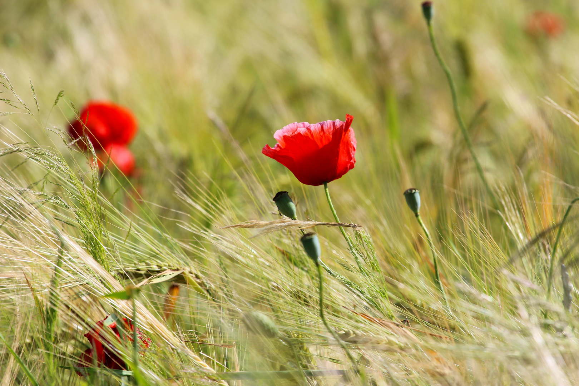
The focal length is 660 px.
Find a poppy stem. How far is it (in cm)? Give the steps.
Location: (458, 113)
Endpoints: (426, 19), (496, 207)
Size in pixels = sqrt((496 - 426)^2 + (207 - 19)^2) = 201 px
Actual size ≈ 15.6 cm
Distance from the camera = focal length * actual size / size in pixels = 660 * 15.6 / 201 = 51.2 cm
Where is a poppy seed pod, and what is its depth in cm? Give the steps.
Location: (260, 324)
Endpoints: (243, 314), (279, 335)
Size in pixels = sqrt((279 - 243)^2 + (335 - 314)^2) = 42 px
Actual size ≈ 2.0 cm
Distance from the camera = focal length * actual size / size in pixels = 660 * 2.0 / 42 = 31.4 cm
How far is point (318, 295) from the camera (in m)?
0.366
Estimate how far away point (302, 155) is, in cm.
36.2
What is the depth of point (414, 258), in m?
0.443
